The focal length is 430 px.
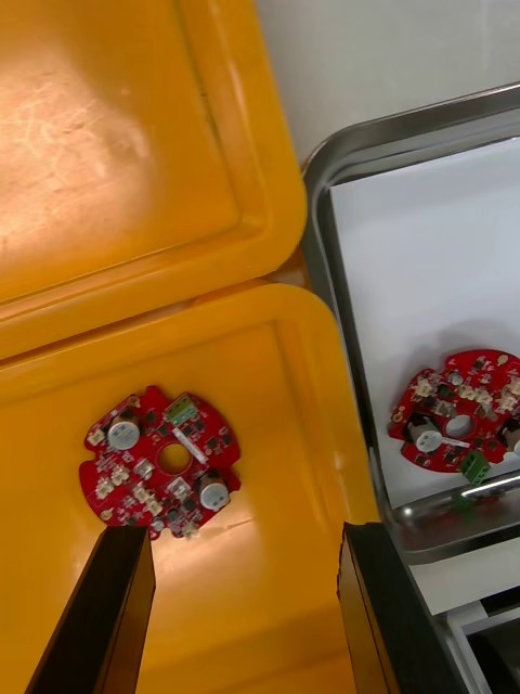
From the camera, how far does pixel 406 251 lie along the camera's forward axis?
240mm

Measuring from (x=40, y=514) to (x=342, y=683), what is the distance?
0.785 ft

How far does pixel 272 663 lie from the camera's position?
12.03 inches

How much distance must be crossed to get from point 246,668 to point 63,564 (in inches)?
6.09

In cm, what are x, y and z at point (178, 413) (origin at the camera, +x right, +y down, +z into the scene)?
(-4.0, 4.3, 23.8)

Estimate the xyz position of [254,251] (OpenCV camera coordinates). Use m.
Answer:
(0.002, -0.034, 0.169)

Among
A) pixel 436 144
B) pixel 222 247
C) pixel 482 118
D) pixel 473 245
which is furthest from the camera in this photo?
pixel 473 245

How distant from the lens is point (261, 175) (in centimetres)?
16.2

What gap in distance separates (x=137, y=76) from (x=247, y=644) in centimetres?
36.2

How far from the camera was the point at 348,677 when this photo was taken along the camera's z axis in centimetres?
29.7

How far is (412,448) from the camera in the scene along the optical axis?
0.876ft

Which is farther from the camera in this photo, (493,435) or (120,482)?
(493,435)

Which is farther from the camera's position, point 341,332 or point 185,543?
point 185,543

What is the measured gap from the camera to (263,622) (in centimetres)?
29.6

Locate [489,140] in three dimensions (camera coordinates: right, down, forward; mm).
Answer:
(131, -107, 230)

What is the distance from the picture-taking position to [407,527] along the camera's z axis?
10.81 inches

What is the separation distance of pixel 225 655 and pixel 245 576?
6.9cm

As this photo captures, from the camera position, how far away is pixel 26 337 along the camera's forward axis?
0.168m

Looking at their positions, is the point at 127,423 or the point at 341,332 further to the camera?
the point at 341,332

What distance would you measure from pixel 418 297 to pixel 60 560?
0.274 m

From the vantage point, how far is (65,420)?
24.4 cm

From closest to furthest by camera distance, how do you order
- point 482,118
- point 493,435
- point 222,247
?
point 222,247, point 482,118, point 493,435

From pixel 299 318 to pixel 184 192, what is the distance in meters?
0.097
